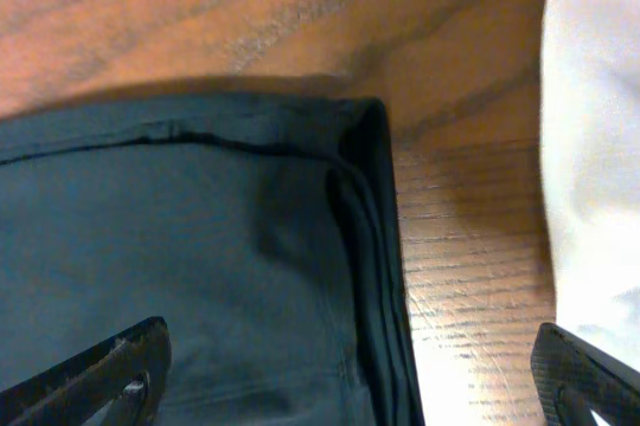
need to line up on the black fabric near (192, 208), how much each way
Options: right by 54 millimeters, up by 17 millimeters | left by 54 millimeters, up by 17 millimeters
left by 54 millimeters, up by 17 millimeters
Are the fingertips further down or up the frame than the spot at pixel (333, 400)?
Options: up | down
up
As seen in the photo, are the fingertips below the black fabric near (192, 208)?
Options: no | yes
yes
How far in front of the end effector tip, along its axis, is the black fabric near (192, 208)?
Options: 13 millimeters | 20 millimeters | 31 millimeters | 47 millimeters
47 millimeters
